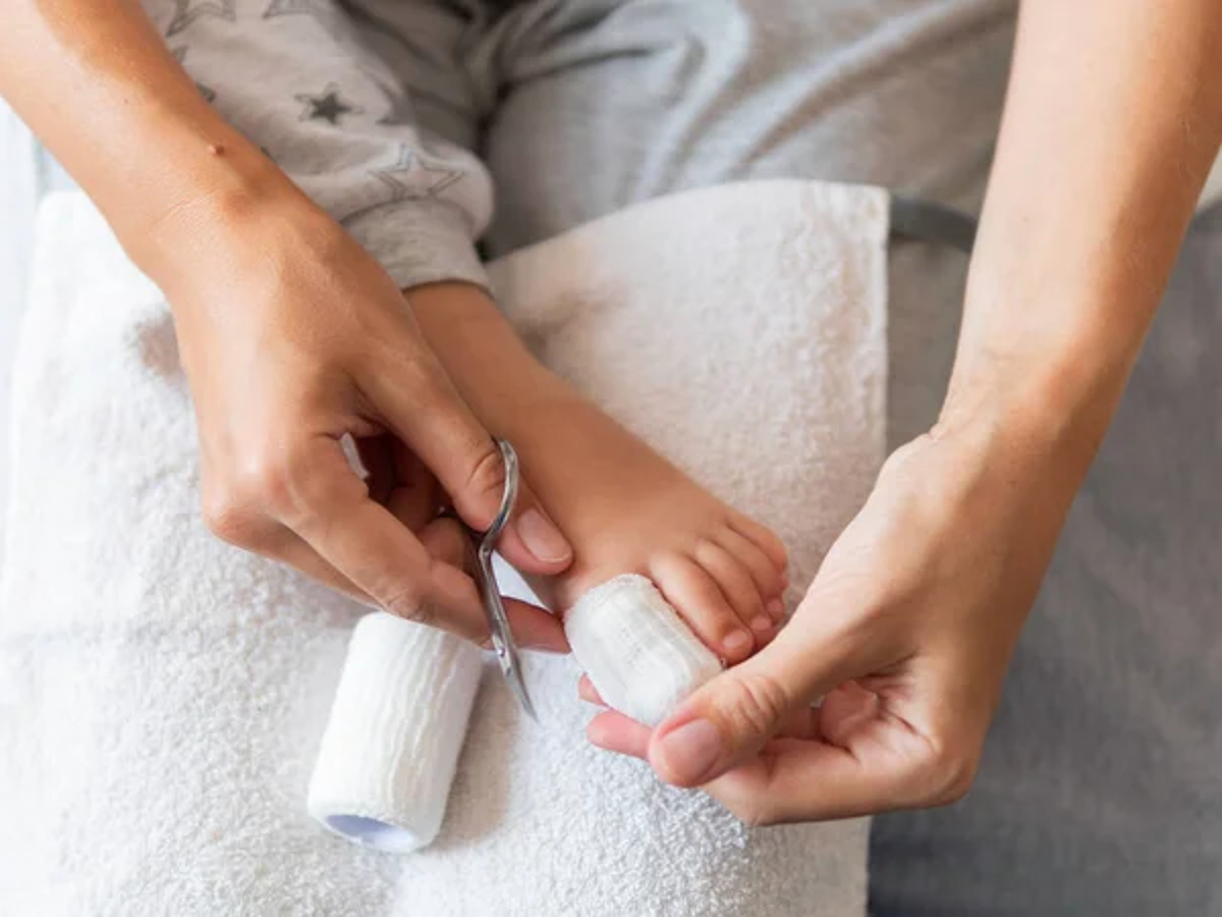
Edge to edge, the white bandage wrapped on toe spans 3.1 cm.
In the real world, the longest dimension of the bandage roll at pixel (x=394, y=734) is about 6.7 cm.
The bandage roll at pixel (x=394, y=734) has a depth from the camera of 54.8 cm.
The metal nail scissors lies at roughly 53.4 cm from the camera.
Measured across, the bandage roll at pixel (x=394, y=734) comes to 3.9 cm.
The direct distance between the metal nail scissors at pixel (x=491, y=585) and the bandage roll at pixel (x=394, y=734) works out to 5.5 cm.
